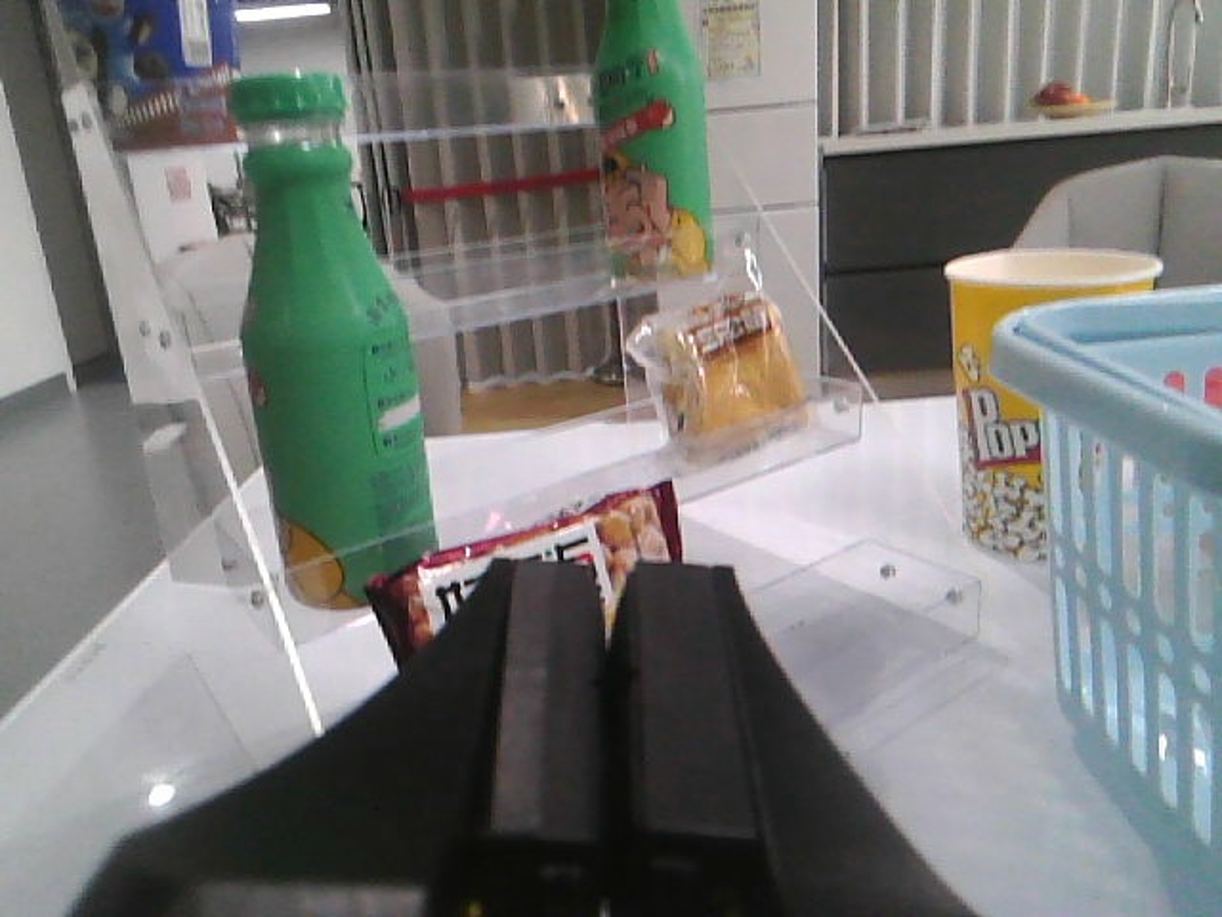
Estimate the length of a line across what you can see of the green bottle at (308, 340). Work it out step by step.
Real size ~ 6.3 cm
Edge pixels: (243, 352), (407, 323)
Size in the image = sqrt((407 - 243)**2 + (352 - 323)**2) = 167 px
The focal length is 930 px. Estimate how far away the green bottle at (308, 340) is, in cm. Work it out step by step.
Distance from the camera = focal length * real size / size in the image = 930 * 6.3 / 167 = 35.1 cm
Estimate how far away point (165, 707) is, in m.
0.512
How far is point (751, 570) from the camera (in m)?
0.615
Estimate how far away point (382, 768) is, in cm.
7.3
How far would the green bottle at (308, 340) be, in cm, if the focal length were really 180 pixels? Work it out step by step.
Distance from the camera = focal length * real size / size in the image = 180 * 6.3 / 167 = 6.8 cm
